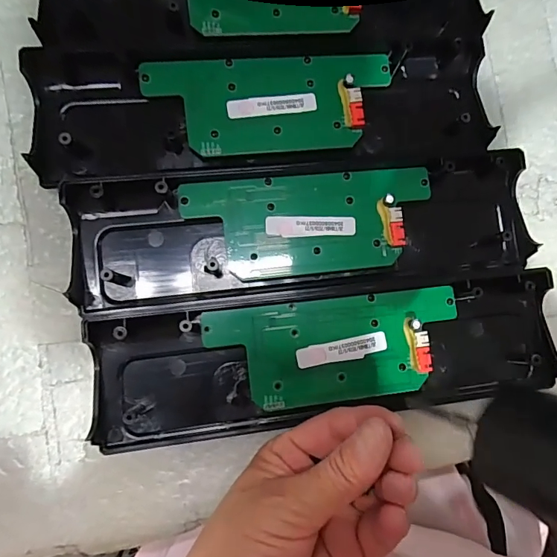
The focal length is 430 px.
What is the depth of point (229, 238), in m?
0.227
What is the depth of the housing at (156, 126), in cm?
24.1
